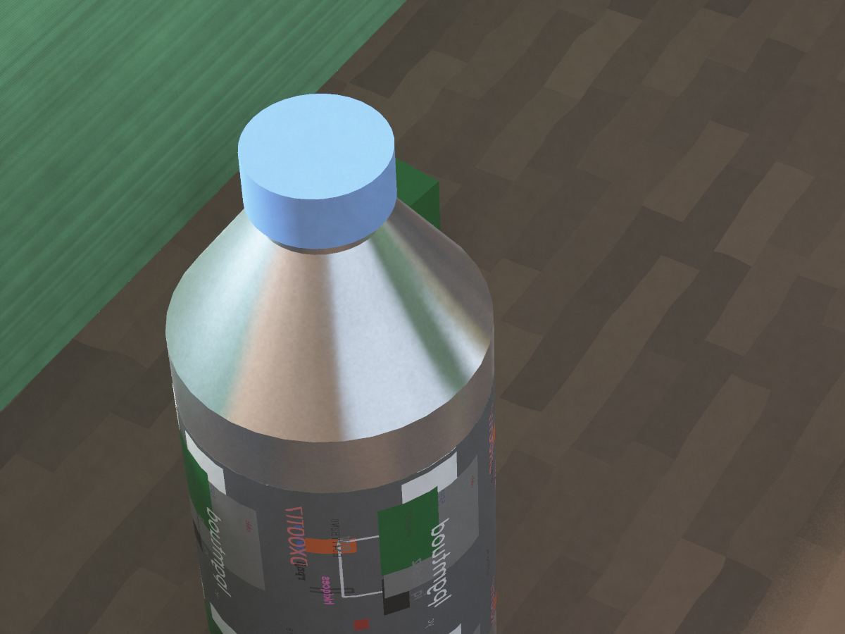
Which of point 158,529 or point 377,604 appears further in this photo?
point 158,529

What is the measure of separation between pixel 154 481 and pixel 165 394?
0.097 ft

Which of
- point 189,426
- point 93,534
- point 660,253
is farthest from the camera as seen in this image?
point 660,253

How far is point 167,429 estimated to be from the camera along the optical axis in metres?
0.631

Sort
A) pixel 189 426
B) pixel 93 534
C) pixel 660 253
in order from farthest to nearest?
pixel 660 253 → pixel 93 534 → pixel 189 426

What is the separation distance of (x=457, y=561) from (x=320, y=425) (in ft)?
0.203

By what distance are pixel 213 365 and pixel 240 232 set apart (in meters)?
0.027

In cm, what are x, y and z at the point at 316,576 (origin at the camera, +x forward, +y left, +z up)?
(51.4, 2.2, -5.4)

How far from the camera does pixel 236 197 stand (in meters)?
0.690

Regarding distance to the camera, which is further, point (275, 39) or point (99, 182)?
point (275, 39)

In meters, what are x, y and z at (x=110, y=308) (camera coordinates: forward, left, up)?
(0.662, 0.083, 0.002)

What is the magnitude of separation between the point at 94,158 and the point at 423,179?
0.088 m

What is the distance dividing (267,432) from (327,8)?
249 mm

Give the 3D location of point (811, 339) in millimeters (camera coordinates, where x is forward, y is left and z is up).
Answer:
(647, -102, -6)

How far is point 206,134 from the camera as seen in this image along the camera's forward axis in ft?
2.214

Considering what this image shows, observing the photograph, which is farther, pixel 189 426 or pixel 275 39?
pixel 275 39

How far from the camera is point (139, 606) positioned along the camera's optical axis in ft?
1.944

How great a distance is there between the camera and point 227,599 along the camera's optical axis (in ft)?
1.765

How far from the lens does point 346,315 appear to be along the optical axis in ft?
1.568

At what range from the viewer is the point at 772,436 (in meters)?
0.624

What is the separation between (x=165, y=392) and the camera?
0.640 meters

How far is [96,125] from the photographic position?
0.625 m

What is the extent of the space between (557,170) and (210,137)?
9.8 centimetres
